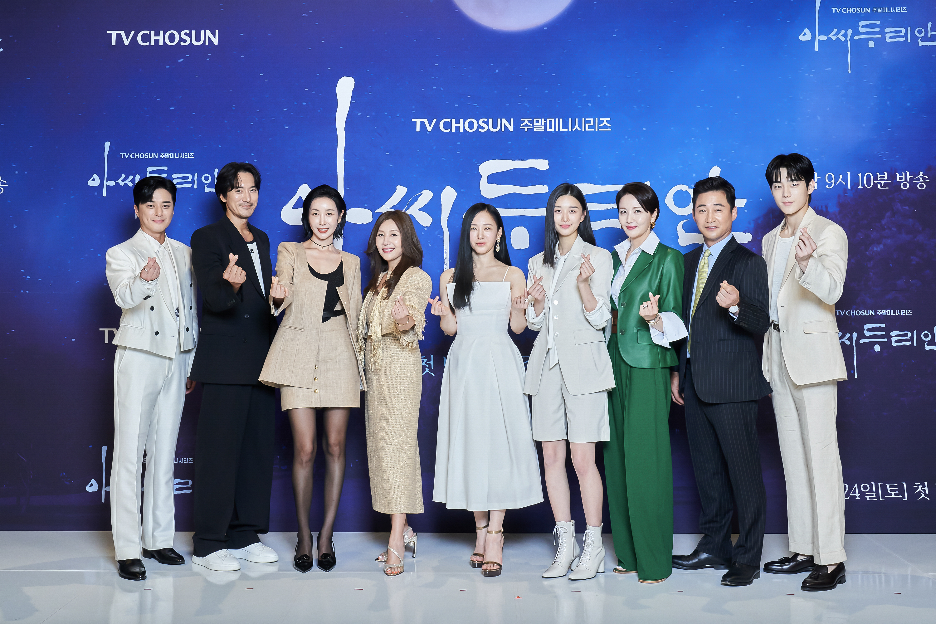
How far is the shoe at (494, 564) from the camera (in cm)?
494.8
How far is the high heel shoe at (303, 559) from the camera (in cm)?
508.0
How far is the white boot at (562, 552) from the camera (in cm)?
496.0
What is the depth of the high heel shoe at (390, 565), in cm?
495.2
